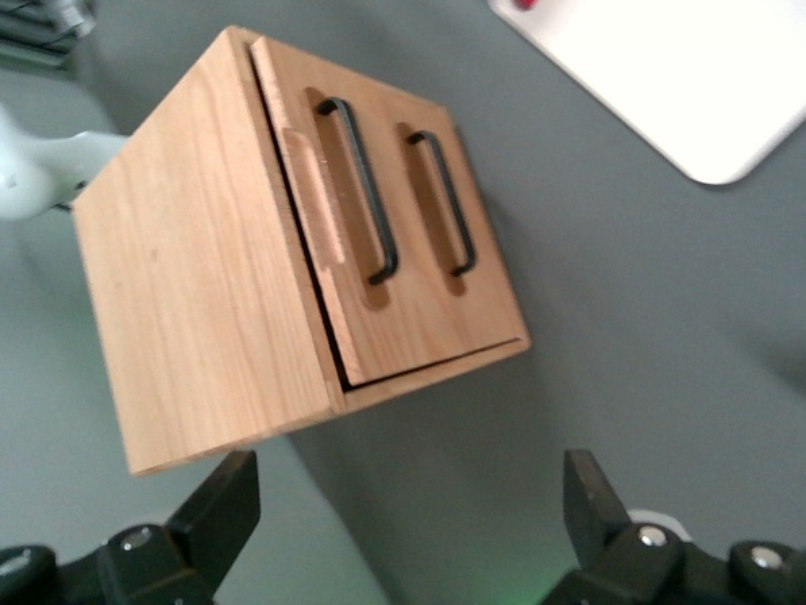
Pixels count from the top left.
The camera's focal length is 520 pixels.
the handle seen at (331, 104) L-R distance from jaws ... left: 8.4 cm
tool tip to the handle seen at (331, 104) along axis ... 31.6 cm
